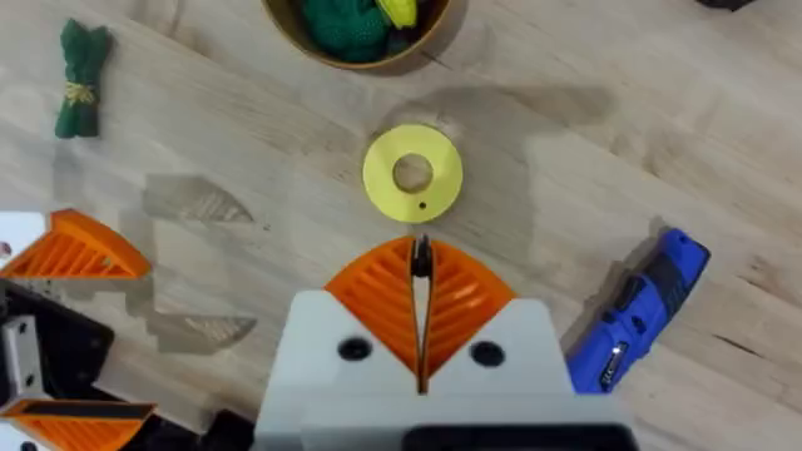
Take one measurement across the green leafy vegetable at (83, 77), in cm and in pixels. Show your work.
Physical size ≈ 9.2 cm
Opposite edges: (80, 135), (87, 27)
Apparent size = √((87 - 80)² + (135 - 27)²) = 108 px
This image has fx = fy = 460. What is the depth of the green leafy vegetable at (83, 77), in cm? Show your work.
Distance from the camera = focal length × physical size / apparent size = 460 × 9.2 / 108 = 39.2 cm
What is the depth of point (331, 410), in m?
0.109
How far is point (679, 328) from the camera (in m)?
0.452
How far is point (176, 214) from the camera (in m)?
0.437
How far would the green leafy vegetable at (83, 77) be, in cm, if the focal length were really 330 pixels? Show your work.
Distance from the camera = focal length × physical size / apparent size = 330 × 9.2 / 108 = 28.1 cm
